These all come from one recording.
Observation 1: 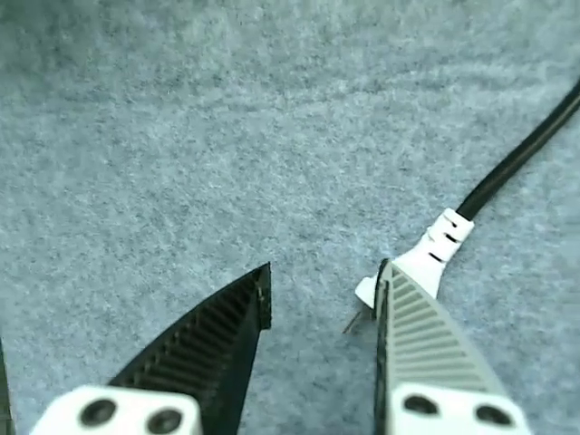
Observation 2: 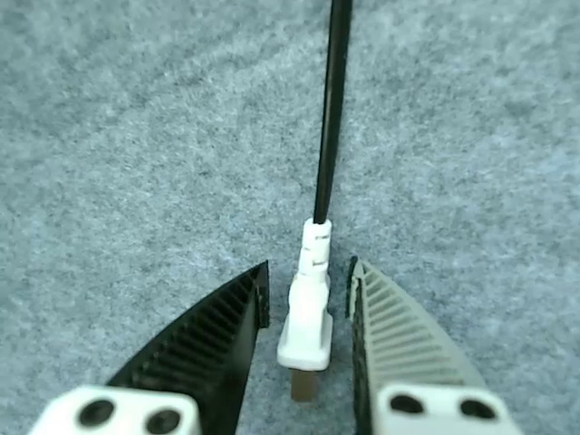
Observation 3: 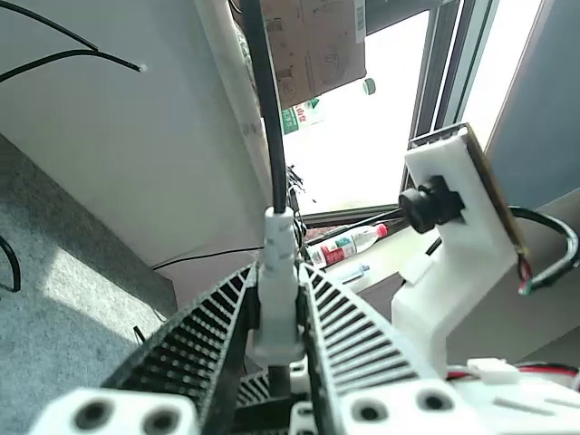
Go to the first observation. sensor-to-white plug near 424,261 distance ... 15.8 centimetres
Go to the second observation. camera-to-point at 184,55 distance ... 15.8 centimetres
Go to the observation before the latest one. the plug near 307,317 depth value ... 14.3 centimetres
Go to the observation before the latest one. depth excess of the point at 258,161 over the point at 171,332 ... 6.2 centimetres
